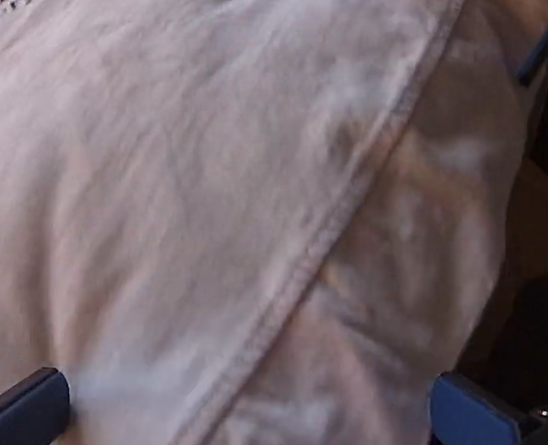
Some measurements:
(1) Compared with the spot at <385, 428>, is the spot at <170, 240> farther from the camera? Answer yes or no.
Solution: yes
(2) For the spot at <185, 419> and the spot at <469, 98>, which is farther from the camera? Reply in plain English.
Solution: Looks like the spot at <469, 98>.
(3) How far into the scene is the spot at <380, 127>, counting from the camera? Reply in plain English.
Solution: It's 18.2 centimeters away.
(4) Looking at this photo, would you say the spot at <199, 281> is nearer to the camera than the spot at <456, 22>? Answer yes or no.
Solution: yes
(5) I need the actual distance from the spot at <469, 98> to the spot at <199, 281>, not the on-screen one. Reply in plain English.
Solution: Roughly 12.1 centimeters in a straight line.
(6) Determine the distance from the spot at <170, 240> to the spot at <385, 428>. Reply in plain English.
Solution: They're about 8.0 centimeters apart.
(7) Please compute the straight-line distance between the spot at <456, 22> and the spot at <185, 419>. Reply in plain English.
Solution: My estimate is 18.5 centimeters.
